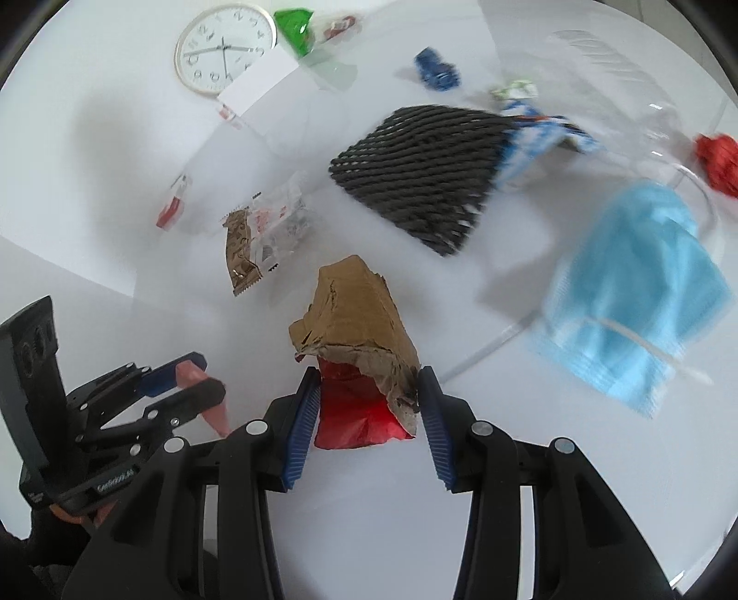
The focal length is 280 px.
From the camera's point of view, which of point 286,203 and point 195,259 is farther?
point 195,259

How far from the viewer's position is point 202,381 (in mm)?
146

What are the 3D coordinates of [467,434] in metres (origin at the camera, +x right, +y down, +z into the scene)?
(0.029, 0.038, 0.074)

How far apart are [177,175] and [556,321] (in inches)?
36.25

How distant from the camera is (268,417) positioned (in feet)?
0.277

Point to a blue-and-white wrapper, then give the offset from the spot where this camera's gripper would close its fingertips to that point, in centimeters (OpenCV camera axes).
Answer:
(540, 134), offset (10.2, -13.8, -0.4)

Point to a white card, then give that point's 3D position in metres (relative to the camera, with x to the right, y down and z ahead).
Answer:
(258,82), at (-0.254, -0.514, 0.476)

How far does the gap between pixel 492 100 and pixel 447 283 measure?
0.606 feet

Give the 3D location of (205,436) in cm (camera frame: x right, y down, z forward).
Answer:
(-17.2, 14.0, 24.0)

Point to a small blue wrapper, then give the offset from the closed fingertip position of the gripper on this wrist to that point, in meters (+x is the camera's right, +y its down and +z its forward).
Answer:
(436, 69), offset (0.067, -0.271, 0.078)

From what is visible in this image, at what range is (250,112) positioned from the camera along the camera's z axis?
495 mm

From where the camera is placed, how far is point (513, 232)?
154 mm

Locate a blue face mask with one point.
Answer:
(636, 295)

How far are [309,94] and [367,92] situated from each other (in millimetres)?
149

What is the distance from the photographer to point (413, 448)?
0.146 metres

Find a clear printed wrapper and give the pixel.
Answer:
[280,221]

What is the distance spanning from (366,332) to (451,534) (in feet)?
0.429

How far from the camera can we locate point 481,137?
14.1 cm

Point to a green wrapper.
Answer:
(294, 27)

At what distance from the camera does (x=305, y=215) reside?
9.75 inches

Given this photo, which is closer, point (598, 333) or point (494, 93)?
point (598, 333)

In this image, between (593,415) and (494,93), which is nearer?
(593,415)

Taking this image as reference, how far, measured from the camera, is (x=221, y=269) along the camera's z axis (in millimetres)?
305
